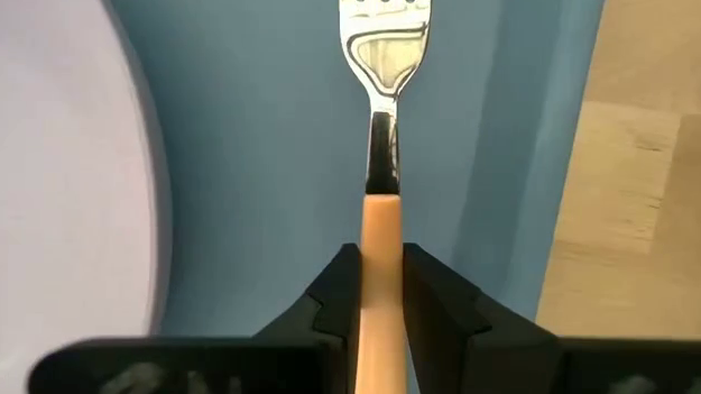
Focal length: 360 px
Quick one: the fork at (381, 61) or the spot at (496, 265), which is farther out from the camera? The spot at (496, 265)
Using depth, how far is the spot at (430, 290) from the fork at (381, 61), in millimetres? About 59 millimetres
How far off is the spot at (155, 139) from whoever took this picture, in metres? About 0.127 metres
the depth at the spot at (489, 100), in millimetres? About 114 millimetres
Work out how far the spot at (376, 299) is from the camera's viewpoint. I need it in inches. About 3.6 inches
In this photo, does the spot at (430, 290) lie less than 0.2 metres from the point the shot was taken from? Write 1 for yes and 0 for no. 1
